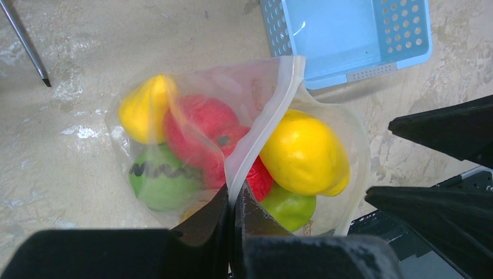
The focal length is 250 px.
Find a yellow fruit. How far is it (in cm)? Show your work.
Location: (303, 156)
Endpoints: (288, 190), (330, 128)
Size in the image = √((330 - 288)² + (190 - 128)²) = 75 px
Physical size ≈ 5.5 cm
Distance = focal length · physical size / size in the image = 250 · 5.5 / 75 = 18.3 cm
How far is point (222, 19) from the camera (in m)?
0.338
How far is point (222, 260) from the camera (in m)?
0.082
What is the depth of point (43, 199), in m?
0.300
